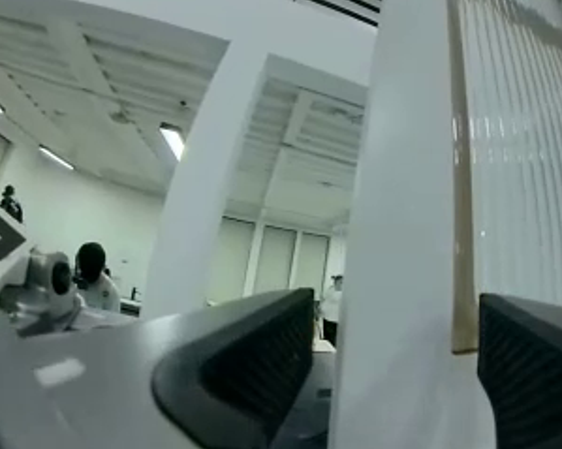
Seen from the camera, the point at column 480, row 239 lies at a depth of 0.11 m.
Seen from the camera, the point at column 294, row 237 lies at a depth of 6.87 m.
Seen from the camera, the point at column 183, row 109 lies at a depth of 2.68 m.
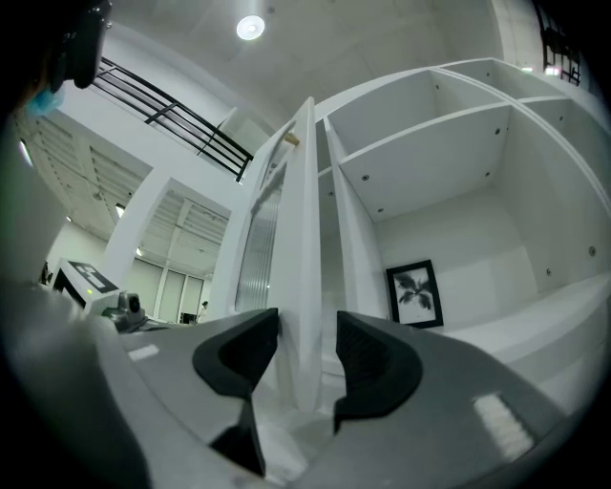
Seen from the camera, the point at column 214, row 129 lies at a depth of 1.68 m.
Seen from the camera, the point at column 389, row 178 lies at a depth of 0.27 m.
Seen from the camera, the point at column 368, row 228 lies at a depth of 0.31 m.
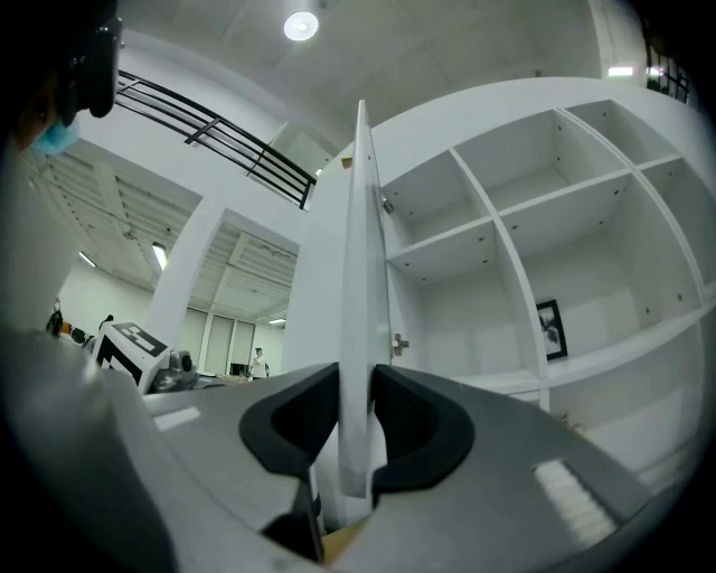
Seen from the camera, the point at column 226, row 214 lies at a depth of 1.17 m.
Seen from the camera, the point at column 316, row 209 lies at a depth of 1.70 m.
Seen from the camera, the point at column 279, row 159 lies at a depth of 1.82 m.
